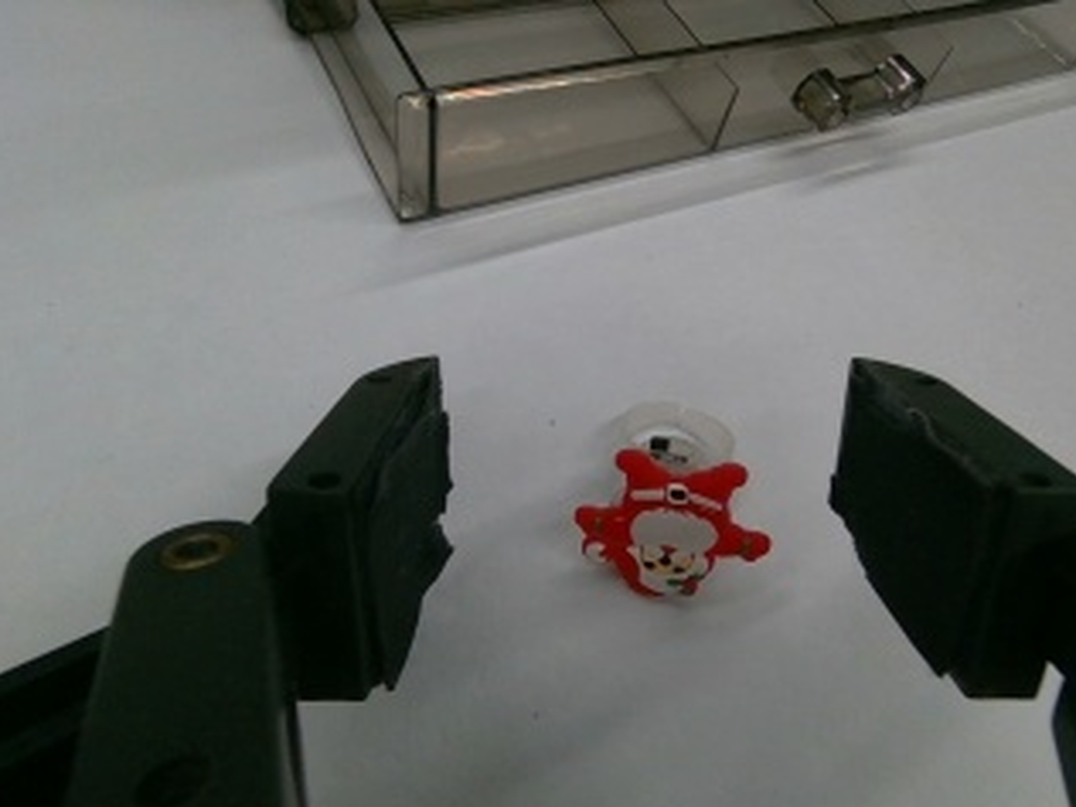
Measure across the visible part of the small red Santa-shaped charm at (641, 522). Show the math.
Real size ≈ 2.3 cm
Edges: (577, 522), (733, 522)
Size in the image = 733 - 577 = 156 px
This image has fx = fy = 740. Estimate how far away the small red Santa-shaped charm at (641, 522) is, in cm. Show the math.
Depth = focal length × real size / size in the image = 740 × 2.3 / 156 = 10.9 cm
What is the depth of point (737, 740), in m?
0.107
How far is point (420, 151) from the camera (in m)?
0.138
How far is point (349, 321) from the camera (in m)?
0.136
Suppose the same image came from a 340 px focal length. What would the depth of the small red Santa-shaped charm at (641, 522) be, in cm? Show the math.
Depth = focal length × real size / size in the image = 340 × 2.3 / 156 = 5.0 cm
